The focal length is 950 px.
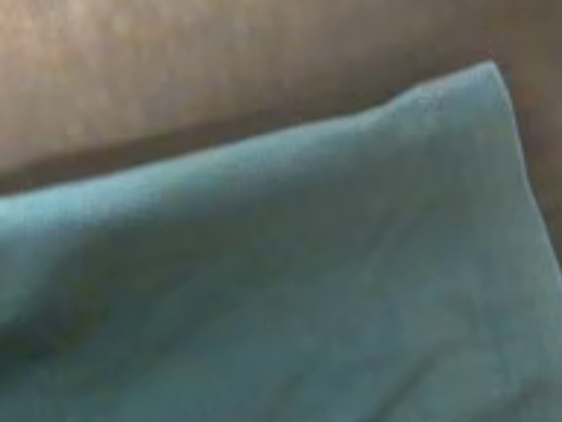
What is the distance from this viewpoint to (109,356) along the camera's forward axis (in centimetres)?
24.6

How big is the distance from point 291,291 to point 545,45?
89 millimetres

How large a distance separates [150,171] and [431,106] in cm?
7.3

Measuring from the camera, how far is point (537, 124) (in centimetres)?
23.4

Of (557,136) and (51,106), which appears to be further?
(51,106)

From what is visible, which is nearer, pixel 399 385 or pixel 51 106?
pixel 399 385

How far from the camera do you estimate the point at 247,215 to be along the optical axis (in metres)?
0.243

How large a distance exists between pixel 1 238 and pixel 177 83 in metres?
0.058

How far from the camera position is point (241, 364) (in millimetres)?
241

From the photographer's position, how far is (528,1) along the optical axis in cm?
23.7

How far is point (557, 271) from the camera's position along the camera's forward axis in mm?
230

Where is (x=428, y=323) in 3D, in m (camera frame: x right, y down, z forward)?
(0.037, 0.028, 0.234)

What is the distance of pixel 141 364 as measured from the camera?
245 mm

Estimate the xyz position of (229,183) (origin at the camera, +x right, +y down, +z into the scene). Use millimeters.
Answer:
(-12, -7, 244)

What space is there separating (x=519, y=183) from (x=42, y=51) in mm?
126

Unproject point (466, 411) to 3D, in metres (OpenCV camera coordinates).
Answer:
(0.046, 0.050, 0.230)

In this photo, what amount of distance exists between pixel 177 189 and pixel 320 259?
0.131ft

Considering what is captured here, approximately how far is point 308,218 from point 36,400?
8.2 centimetres

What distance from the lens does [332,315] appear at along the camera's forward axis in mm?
238

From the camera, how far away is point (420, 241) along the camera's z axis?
0.236 meters
